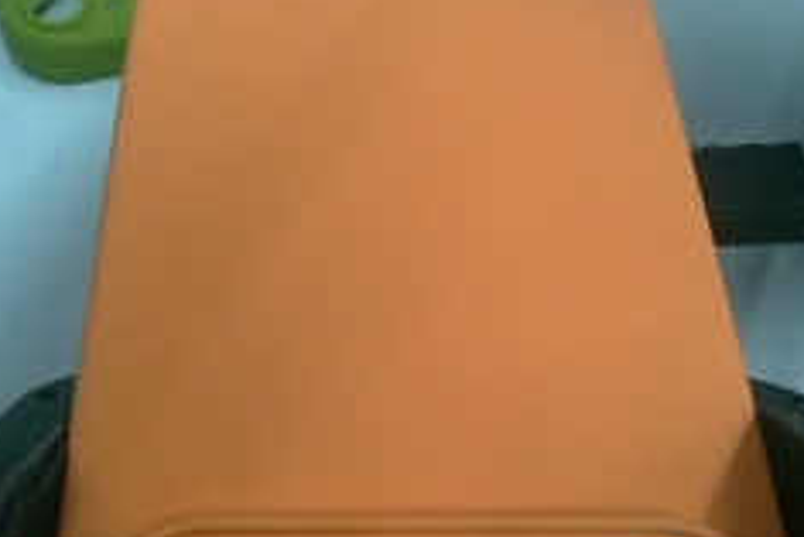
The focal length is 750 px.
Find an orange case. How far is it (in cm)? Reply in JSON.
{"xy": [415, 412], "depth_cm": 7.6}
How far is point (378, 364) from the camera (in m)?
0.078
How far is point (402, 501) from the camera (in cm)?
7.2
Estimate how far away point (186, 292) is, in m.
0.081
